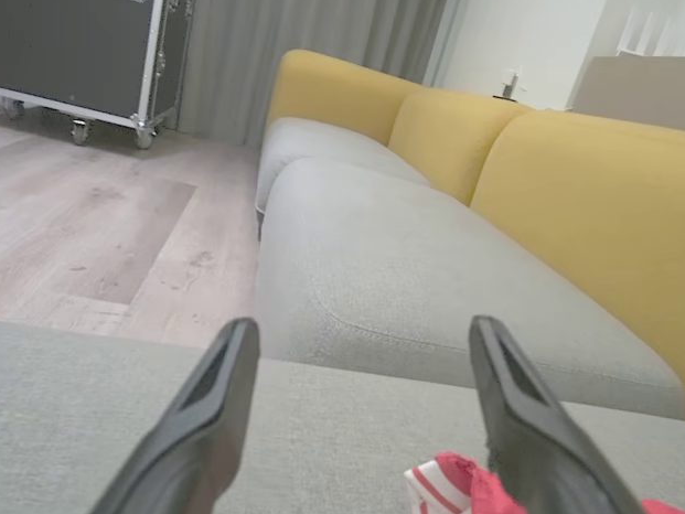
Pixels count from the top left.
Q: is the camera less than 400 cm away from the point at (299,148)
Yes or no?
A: Yes
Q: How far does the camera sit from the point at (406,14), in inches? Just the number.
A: 139.3
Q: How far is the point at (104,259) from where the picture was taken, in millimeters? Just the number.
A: 1379
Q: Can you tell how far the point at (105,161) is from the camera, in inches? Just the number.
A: 89.9
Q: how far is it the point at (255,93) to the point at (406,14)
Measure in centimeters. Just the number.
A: 109.4
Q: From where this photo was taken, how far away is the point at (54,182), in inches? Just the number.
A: 72.9
